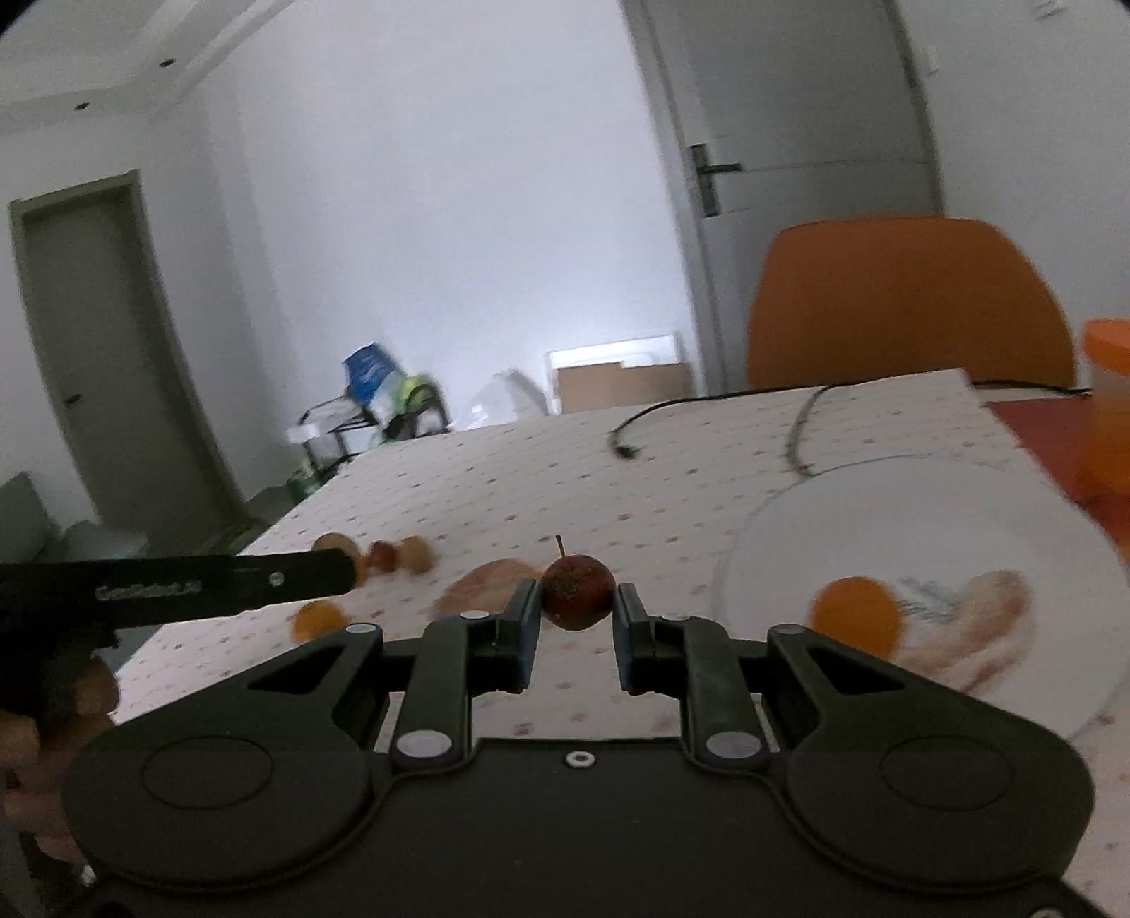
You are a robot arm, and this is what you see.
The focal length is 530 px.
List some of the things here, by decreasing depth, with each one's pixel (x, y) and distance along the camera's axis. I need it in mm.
cardboard box: [601, 385]; 1784 mm
white plastic bag: [508, 397]; 1747 mm
orange chair: [835, 302]; 615 mm
small brown fruit: [383, 558]; 369 mm
small brown fruit: [414, 553]; 363 mm
brown oval food: [489, 587]; 307 mm
small brown fruit: [316, 619]; 286 mm
orange fruit: [859, 613]; 191 mm

